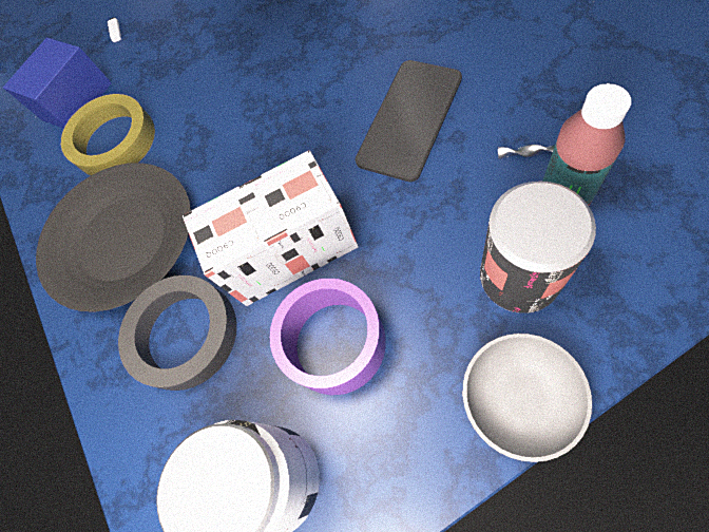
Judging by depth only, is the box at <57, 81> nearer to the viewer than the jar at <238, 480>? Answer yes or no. No.
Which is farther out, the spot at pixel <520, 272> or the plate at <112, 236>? plate at <112, 236>
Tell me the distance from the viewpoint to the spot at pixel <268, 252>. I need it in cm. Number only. 40.1
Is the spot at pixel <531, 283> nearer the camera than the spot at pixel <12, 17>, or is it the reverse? spot at pixel <531, 283>
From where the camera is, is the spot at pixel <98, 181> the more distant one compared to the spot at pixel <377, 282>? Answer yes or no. Yes.
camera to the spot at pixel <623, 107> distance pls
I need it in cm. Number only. 32.3
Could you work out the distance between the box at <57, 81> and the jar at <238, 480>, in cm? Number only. 52.5
